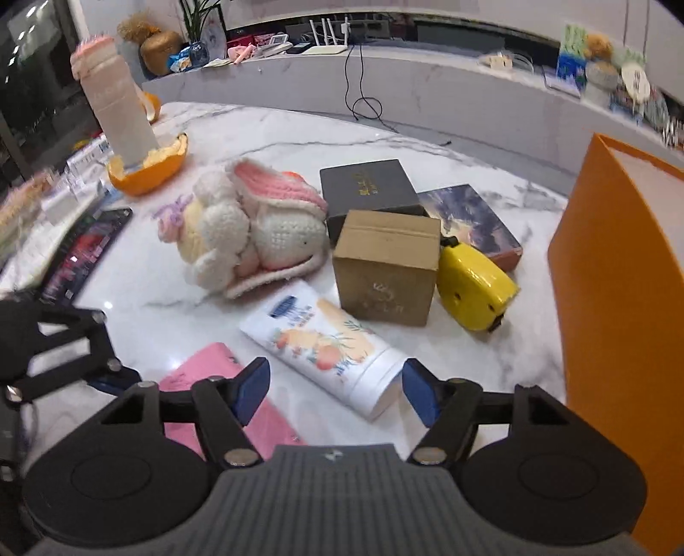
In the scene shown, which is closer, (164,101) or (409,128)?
(409,128)

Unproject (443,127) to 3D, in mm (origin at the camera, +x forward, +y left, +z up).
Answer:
(1136, -433, 657)

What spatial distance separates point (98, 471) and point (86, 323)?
0.122 m

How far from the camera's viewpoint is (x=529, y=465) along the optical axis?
47 millimetres

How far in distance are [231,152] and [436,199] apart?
0.291 metres

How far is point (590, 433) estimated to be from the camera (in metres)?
0.052

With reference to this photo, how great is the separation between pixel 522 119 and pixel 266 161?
1.065m

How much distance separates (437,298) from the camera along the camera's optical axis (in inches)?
8.60

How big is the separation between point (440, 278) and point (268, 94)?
1.615 m

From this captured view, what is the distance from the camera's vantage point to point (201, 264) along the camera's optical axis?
0.674 feet

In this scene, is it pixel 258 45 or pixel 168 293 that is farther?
pixel 258 45

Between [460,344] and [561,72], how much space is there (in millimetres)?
1395

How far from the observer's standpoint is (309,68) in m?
1.197

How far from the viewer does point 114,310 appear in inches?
9.65

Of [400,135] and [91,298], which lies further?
[400,135]

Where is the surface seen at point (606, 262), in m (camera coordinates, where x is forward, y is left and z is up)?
(0.133, -0.152, 0.015)

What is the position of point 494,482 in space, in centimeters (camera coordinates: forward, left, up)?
(4.4, -2.8, -3.4)

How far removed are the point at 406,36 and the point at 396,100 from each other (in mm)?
484

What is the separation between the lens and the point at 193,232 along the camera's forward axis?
0.681 feet

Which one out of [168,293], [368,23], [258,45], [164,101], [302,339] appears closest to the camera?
[302,339]

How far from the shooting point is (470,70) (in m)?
0.890

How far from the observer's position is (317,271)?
0.806ft

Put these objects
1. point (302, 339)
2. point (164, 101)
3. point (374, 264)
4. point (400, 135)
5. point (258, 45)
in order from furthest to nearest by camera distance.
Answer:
point (164, 101) > point (258, 45) > point (400, 135) > point (302, 339) > point (374, 264)
